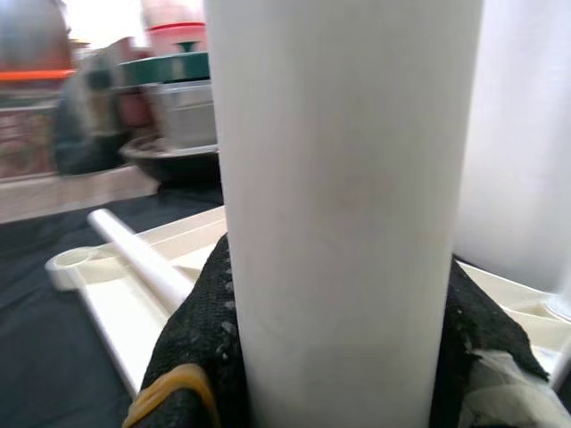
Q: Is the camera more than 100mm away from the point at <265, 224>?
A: No.
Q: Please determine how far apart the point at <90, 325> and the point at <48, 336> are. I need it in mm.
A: A straight line from the point at <90, 325> to the point at <48, 336> would be 40mm long.
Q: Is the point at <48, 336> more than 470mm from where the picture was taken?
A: No.
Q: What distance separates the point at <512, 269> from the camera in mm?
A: The point at <512, 269> has a depth from the camera of 434mm.
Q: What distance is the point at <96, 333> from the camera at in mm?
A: The distance from the camera to the point at <96, 333> comes out to 368mm.
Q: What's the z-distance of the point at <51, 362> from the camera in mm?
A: Seen from the camera, the point at <51, 362> lies at a depth of 334mm.
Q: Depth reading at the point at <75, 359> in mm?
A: The point at <75, 359> has a depth from the camera of 336mm.
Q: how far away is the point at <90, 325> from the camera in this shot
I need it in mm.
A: The depth at the point at <90, 325> is 379mm.
